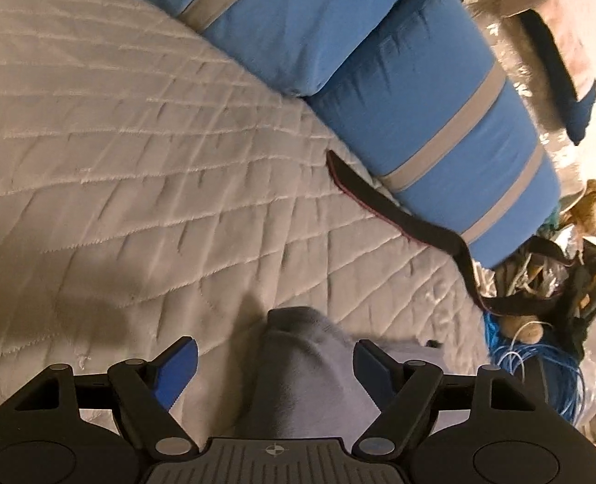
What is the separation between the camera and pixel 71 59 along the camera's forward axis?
0.709 ft

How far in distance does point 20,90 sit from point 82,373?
20.2cm

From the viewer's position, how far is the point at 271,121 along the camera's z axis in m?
0.381

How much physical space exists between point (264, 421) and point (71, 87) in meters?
0.273

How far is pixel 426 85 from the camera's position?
18.18 inches

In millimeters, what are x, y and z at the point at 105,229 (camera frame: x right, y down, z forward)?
(-112, -9, 180)

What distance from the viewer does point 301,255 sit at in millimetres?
312

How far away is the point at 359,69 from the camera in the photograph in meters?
0.455

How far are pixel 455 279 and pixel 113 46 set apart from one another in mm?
634

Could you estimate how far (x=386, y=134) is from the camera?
50.4cm

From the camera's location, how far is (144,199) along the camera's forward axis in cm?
21.2

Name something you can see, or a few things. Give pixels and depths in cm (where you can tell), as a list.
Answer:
- bed (91, 162): 19.2 cm
- dark strap (392, 212): 52.6 cm
- teddy bear (590, 208)
- dark bag (590, 287)

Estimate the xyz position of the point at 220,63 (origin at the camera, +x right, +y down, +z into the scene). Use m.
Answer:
(-0.092, -0.223, 0.379)

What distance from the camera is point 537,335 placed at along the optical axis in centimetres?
65.8

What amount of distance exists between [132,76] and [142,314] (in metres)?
0.222

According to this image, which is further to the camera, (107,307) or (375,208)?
(375,208)

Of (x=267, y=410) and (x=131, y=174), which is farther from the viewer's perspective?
(x=131, y=174)
